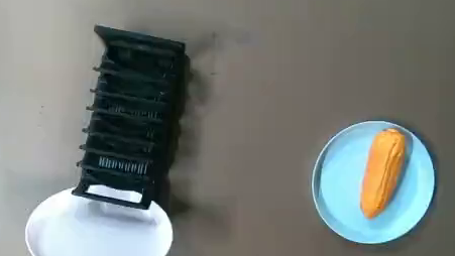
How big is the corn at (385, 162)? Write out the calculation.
Real span: about 13.2 cm
Opposite edges: (373, 217), (393, 128)
Span in pixels = sqrt((393 - 373)^2 + (217 - 128)^2) = 91 px
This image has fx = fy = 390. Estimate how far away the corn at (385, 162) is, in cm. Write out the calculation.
Depth = focal length * real span / span in pixels = 390 * 13.2 / 91 = 56.6 cm
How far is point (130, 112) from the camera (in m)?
0.553
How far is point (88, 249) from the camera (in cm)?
49.3
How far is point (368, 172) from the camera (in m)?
0.569
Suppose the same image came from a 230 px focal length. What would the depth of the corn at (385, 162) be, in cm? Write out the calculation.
Depth = focal length * real span / span in pixels = 230 * 13.2 / 91 = 33.4 cm
